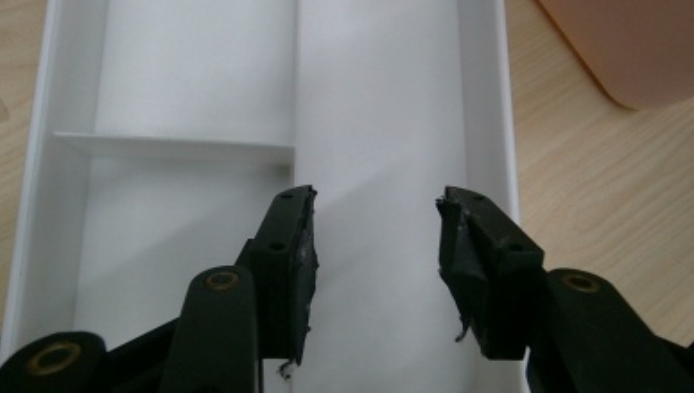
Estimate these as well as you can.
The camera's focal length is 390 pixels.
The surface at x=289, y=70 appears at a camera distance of 163 mm.
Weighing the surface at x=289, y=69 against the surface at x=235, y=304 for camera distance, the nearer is the surface at x=235, y=304.
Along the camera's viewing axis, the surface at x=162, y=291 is 142 mm out.
